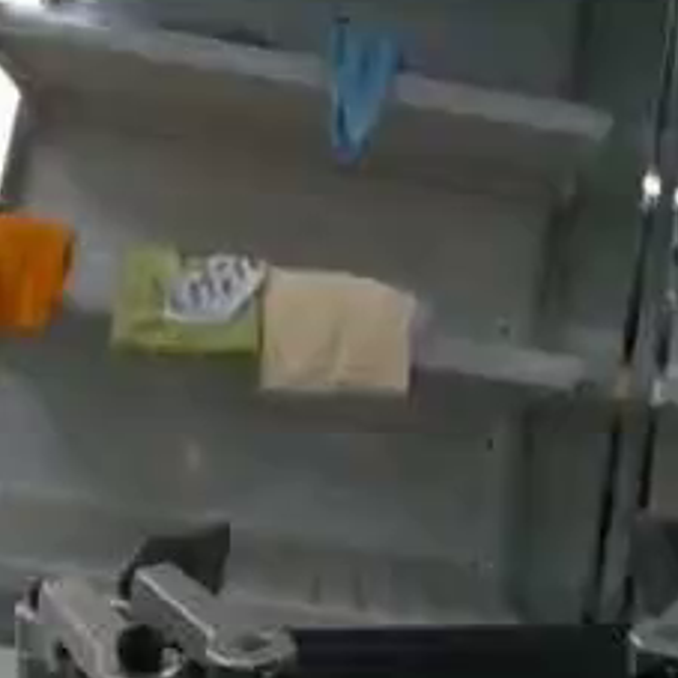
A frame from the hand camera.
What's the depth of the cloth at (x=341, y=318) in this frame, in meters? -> Approximately 1.263 m
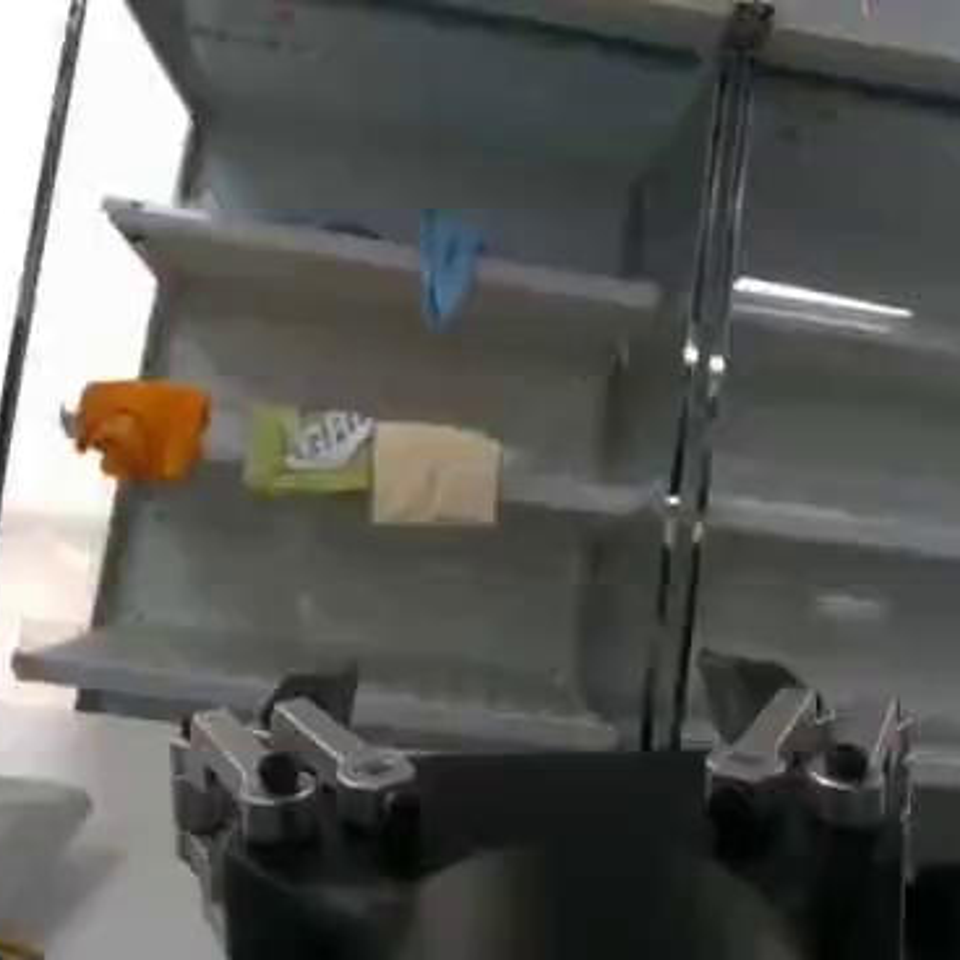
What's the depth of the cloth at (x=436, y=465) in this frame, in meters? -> Approximately 1.318 m
